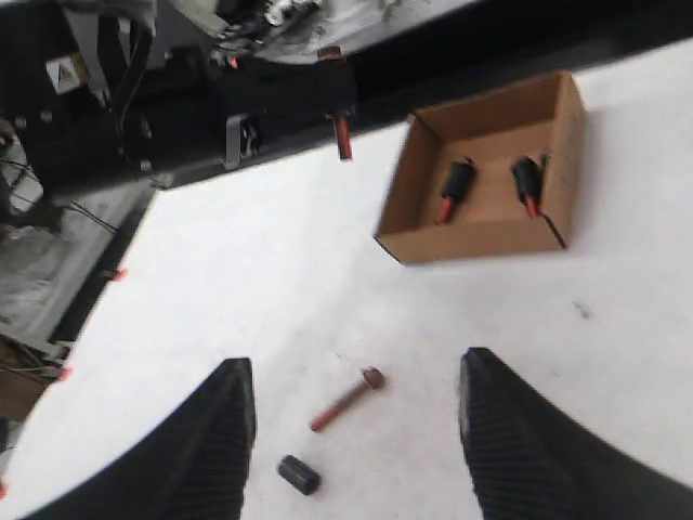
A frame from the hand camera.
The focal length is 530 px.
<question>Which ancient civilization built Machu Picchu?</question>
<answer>Machu Picchu was built by the Inca civilization.</answer>
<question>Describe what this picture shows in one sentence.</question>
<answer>A robot gripper's dark fingers reach over a white tabletop with an open cardboard box and some small red and black parts, with black robotic equipment above.</answer>
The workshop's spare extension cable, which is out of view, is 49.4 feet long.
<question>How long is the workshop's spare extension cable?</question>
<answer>49.4 feet</answer>
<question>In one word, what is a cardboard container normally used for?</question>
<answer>Storage</answer>
<question>Tell me which of the surface at (246,180) and the surface at (10,404) is more distant from the lens.</question>
<answer>the surface at (10,404)</answer>
<question>Has the surface at (632,230) got more than 50 centimeters of space between it and the camera? (Y/N)</question>
<answer>N</answer>
<question>Which sits further from the lens, the surface at (522,28) or the loose bolt at pixel (341,402)?</question>
<answer>the surface at (522,28)</answer>
<question>What is the depth value of the surface at (44,486)?</question>
<answer>63.0 centimeters</answer>
